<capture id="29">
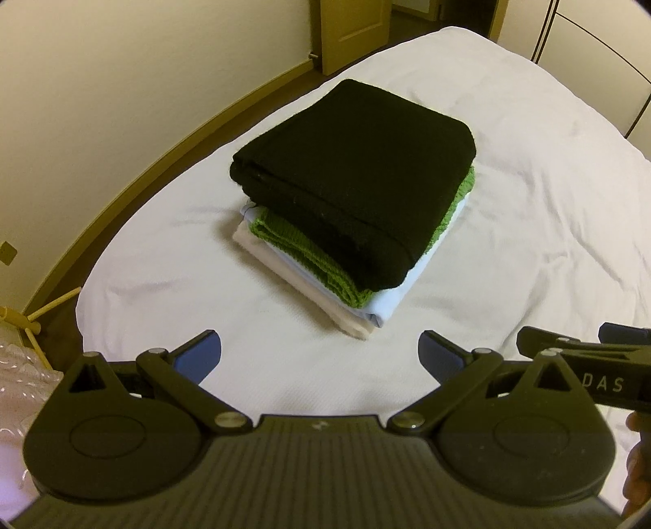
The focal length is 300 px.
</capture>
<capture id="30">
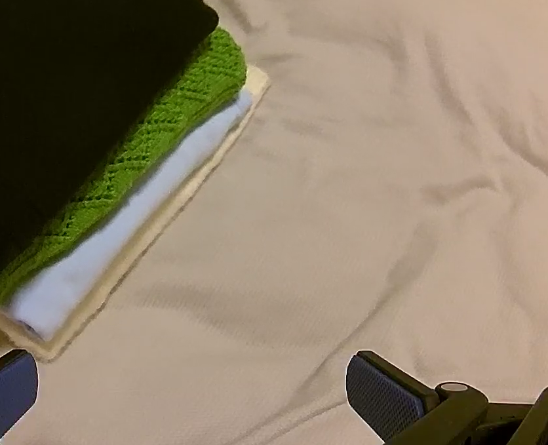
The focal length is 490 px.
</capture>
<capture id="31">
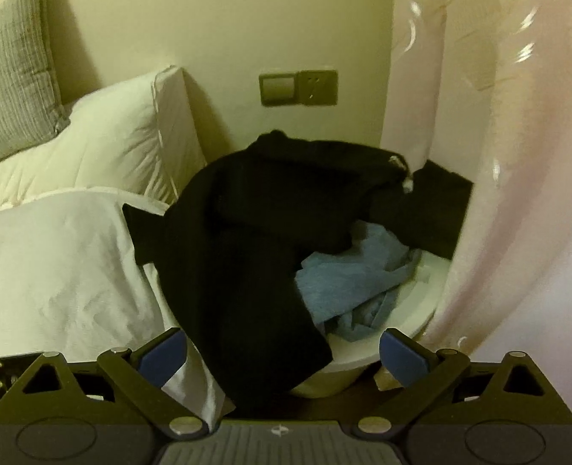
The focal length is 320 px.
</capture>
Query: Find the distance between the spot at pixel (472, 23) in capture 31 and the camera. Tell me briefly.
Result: Estimated at 29.8 centimeters.
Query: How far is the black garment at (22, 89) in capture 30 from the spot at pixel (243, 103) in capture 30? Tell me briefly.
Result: 19.3 centimeters
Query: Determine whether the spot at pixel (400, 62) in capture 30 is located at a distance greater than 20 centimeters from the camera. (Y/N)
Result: Y
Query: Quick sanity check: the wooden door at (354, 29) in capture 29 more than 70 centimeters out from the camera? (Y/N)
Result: Y
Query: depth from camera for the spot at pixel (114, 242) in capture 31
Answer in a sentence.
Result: I'd estimate 47.5 centimeters.
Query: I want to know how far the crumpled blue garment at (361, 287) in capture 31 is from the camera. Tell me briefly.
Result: Estimated at 39.3 centimeters.
